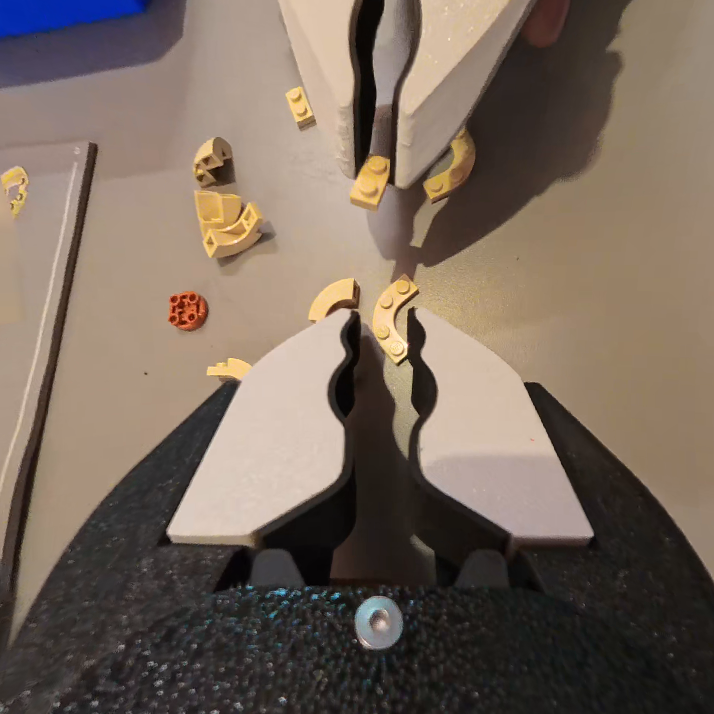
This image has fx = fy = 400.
Which object, the red round brick at pixel (x=187, y=310) or the grey table at pixel (x=633, y=335), has more distance to the camera? Answer in a sentence. Answer: The red round brick, it's more distant.
what is distance between the grey table at pixel (x=633, y=335) and the curved tan studded plate at pixel (x=391, y=324)
Answer in a sentence. Answer: My estimate is 8.2 cm.
Can you measure point (x=526, y=528) to the red round brick at pixel (x=187, y=310)? Tell me briefly. Answer: Straight line: 14.9 cm.
Compute the depth of the curved tan studded plate at pixel (x=391, y=324) in camera coordinates. Tell me briefly. Answer: Approximately 14.6 cm.
Estimate the camera's range to point (x=250, y=265). Tell me briefly. Answer: About 16.7 cm from the camera.
From this vantage point, how far off is point (x=501, y=552)? Tell me briefly. Answer: Maybe 6.2 cm.
Which sits further from the lens, point (x=610, y=396) or point (x=150, y=15)? Answer in a sentence. Answer: That's point (x=150, y=15).
